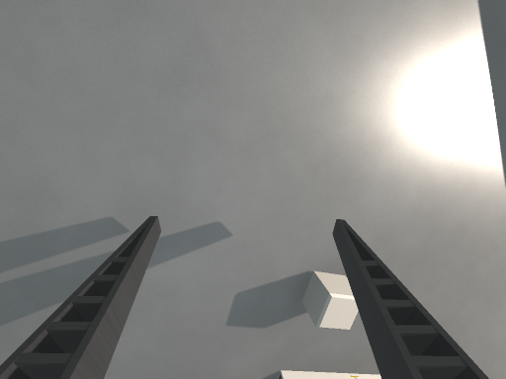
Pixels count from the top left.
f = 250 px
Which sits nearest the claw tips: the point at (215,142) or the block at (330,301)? the point at (215,142)
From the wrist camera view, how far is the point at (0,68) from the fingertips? 11.5 centimetres
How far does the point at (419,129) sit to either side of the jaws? 9.5 centimetres right
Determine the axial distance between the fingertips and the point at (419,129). 4.5 centimetres
